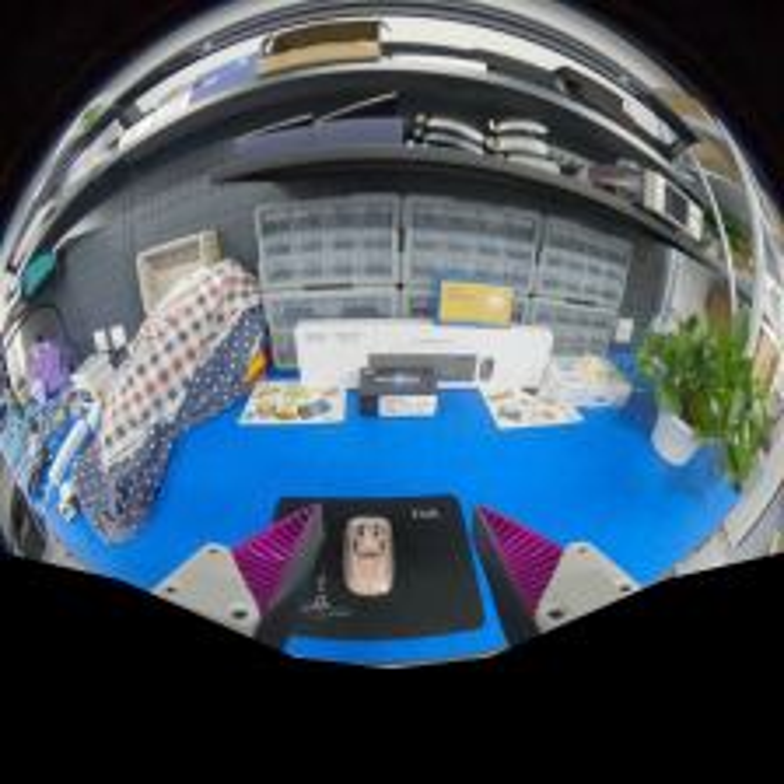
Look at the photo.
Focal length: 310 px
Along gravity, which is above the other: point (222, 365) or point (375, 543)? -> Point (222, 365) is higher.
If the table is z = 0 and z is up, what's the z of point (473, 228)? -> It's 0.335 m up.
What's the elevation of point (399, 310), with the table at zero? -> It's 0.153 m up.
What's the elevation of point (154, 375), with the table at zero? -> Its height is 0.139 m.
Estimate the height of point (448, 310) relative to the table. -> Its height is 0.178 m.
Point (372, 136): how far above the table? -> It's 0.499 m up.
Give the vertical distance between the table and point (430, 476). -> Its height is 0.000 m.
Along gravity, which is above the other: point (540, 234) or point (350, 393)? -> Point (540, 234) is higher.
